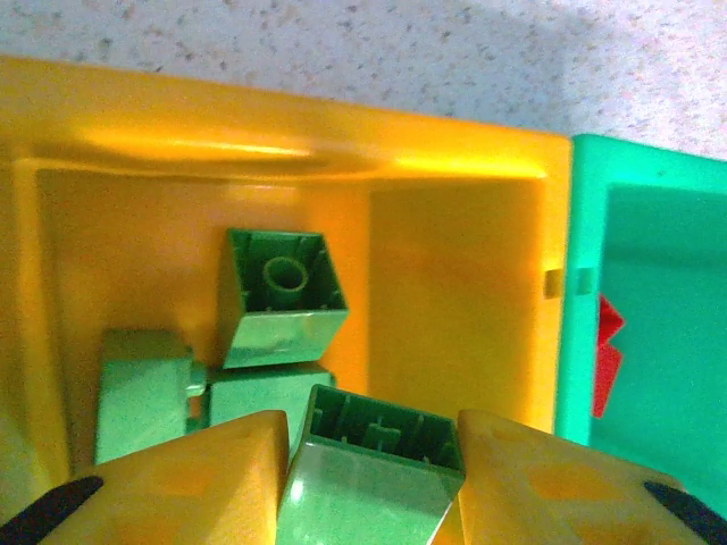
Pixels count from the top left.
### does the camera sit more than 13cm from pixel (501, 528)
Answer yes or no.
No.

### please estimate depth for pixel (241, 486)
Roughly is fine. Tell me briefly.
Roughly 6cm from the viewpoint.

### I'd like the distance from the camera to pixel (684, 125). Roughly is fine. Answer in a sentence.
I'd say 27cm.

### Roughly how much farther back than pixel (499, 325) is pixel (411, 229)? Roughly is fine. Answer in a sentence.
Pixel (411, 229) is 3cm farther back.

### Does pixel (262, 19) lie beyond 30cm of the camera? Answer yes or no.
No.

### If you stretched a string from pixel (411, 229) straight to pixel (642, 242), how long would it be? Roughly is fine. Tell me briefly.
approx 13cm

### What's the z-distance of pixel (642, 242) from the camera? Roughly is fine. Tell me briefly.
Roughly 20cm.

